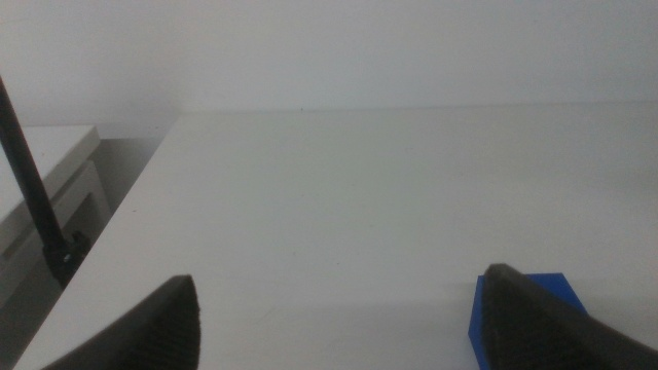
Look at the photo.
Q: From the fingertips, how far forward (along the gripper axis) is the dark rod at x=14, y=144? Answer in a sentence.
A: Projected onto the approach axis, the distance from the fingertips to the dark rod at x=14, y=144 comes to 28.5 cm.
Q: In this wrist-cam shot, is the dark rod at x=14, y=144 on the left or the right side of the fingers? Answer in a sentence.
A: With respect to the fingers, the dark rod at x=14, y=144 is located on the left.
